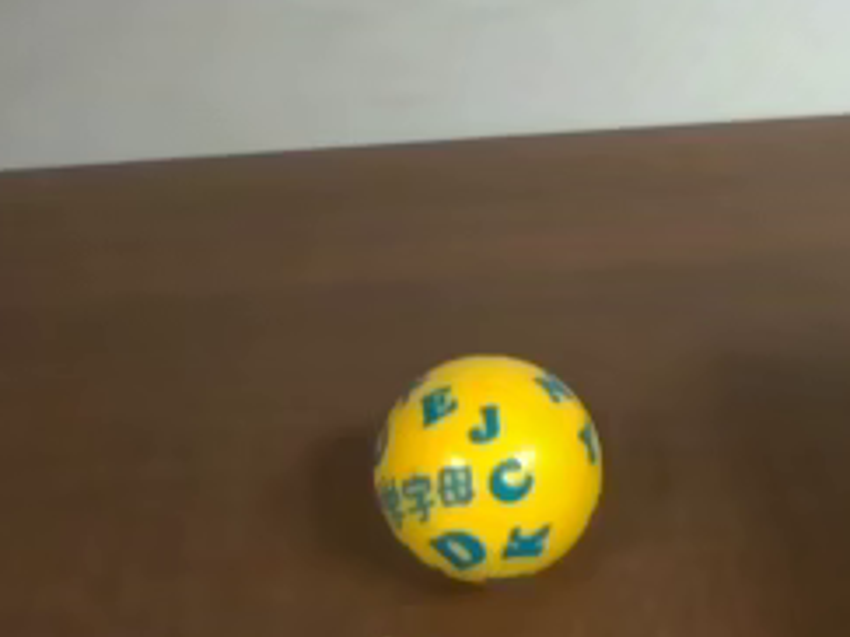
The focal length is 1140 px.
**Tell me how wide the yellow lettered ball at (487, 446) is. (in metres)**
0.065 m.

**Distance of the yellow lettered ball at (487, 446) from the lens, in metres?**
0.321 m.

